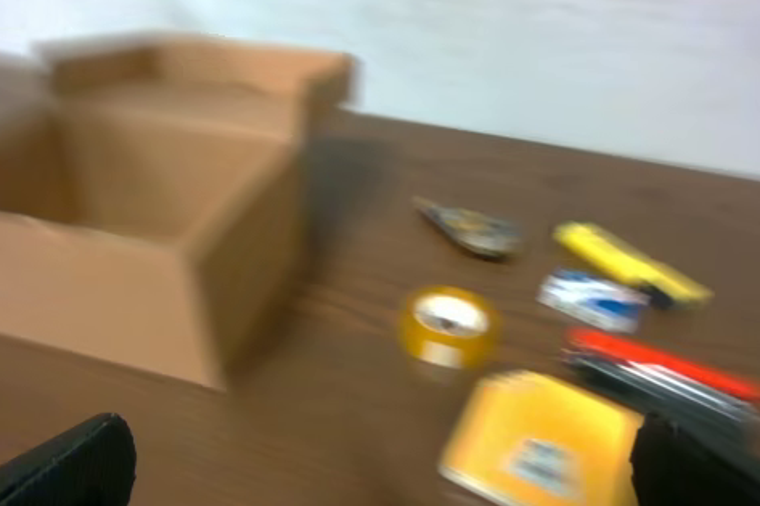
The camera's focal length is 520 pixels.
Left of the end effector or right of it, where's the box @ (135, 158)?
Left, judging by the image.
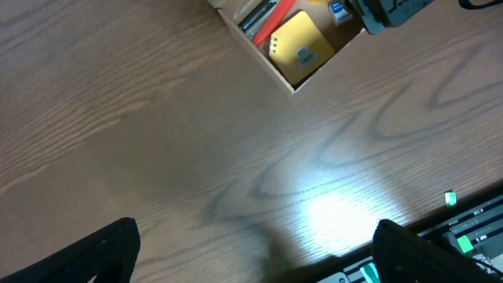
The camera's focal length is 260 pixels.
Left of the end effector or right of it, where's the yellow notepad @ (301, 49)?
Right, judging by the image.
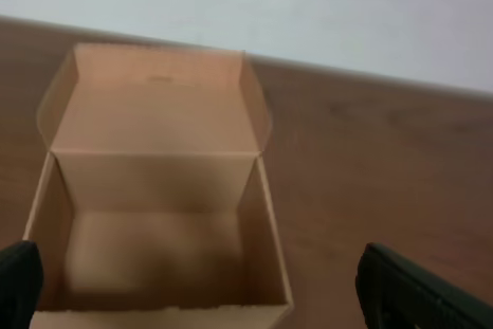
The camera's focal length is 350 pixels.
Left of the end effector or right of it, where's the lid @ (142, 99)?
Left, judging by the image.
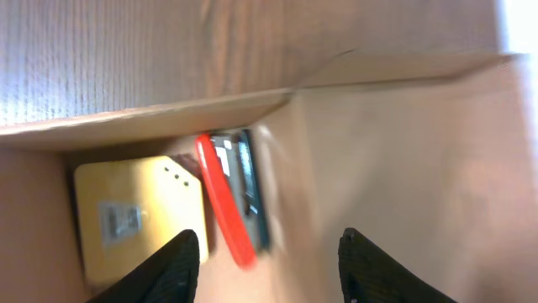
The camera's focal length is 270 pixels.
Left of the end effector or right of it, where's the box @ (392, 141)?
Right, judging by the image.
